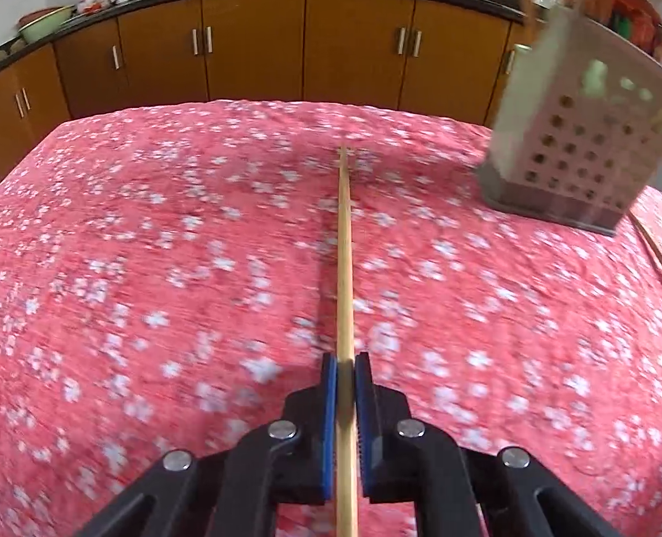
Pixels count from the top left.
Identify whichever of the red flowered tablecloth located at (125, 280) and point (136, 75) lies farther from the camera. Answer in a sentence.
Point (136, 75) is further.
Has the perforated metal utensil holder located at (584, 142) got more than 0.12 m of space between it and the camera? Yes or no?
Yes
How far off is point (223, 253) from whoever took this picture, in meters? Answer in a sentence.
It's 0.172 m away.
